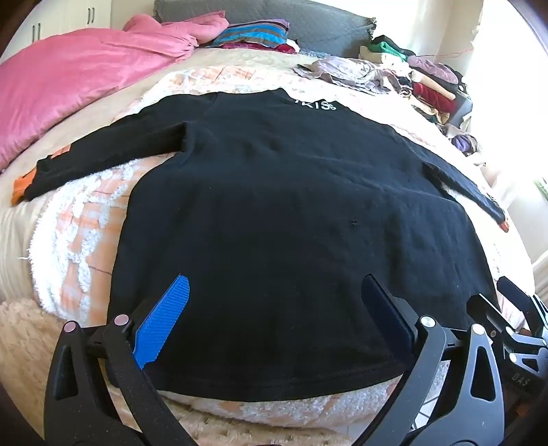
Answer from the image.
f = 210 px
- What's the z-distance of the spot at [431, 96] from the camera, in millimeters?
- about 1168 millimeters
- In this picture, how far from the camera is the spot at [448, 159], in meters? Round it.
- about 0.40 meters
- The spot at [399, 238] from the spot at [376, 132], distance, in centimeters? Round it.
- about 26 centimeters
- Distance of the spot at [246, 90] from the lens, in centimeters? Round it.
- about 41 centimeters
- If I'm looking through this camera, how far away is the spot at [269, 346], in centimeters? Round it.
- about 12 centimeters
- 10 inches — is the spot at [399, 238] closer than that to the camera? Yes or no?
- yes
